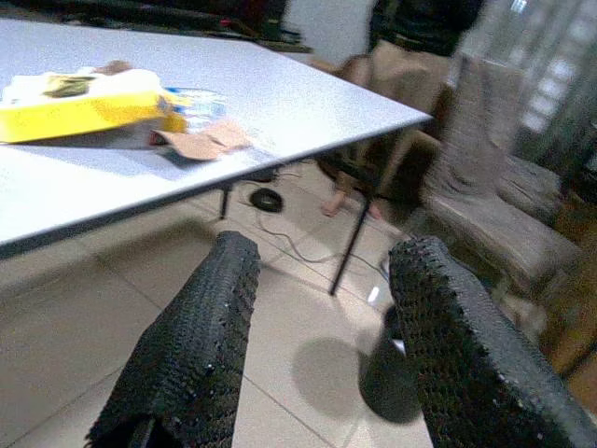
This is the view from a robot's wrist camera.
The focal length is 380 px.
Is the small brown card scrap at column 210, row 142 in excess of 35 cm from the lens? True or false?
True
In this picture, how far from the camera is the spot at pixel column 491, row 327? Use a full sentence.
Seen from the camera, the spot at pixel column 491, row 327 lies at a depth of 6.4 cm.
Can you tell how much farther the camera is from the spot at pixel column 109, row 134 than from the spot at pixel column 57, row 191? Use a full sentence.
Measured from the camera, the spot at pixel column 109, row 134 sits behind the spot at pixel column 57, row 191 by 12.0 cm.
